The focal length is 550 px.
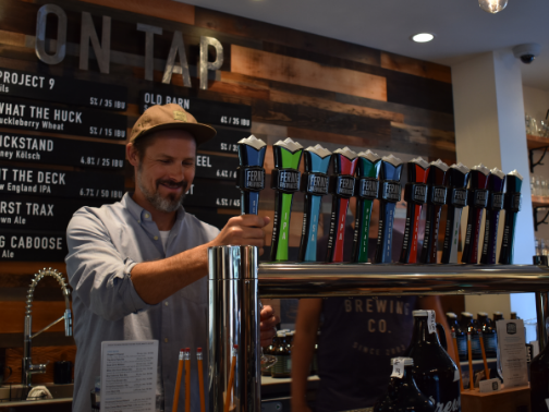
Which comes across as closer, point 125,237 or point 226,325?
point 226,325

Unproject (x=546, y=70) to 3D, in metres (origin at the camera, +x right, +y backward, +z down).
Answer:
(2.23, -4.53, -1.11)

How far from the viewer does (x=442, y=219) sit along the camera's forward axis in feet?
12.8

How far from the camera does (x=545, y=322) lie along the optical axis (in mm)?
1127

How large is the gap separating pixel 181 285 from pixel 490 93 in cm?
339

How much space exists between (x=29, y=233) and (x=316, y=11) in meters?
2.09

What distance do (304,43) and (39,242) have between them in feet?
6.92

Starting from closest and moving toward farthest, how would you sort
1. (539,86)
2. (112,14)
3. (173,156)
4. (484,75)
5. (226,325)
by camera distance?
(226,325)
(173,156)
(112,14)
(484,75)
(539,86)

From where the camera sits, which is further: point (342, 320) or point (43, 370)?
point (43, 370)

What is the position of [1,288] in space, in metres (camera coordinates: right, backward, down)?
(-1.29, -2.62, 0.39)

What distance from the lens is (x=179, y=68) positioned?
10.4ft

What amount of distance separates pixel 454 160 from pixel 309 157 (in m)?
3.68

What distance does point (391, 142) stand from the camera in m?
4.03

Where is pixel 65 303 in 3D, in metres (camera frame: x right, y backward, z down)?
(-0.99, -2.64, 0.46)

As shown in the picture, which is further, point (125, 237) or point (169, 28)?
point (169, 28)

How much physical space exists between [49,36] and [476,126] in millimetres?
2983

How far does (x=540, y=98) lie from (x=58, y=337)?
446 centimetres

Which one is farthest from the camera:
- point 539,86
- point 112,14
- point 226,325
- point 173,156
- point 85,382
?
point 539,86

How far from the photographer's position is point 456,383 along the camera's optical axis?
91 cm

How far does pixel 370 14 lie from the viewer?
3462 mm

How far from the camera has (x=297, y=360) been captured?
6.91 ft

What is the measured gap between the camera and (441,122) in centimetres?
429

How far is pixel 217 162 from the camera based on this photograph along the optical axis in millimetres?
3257
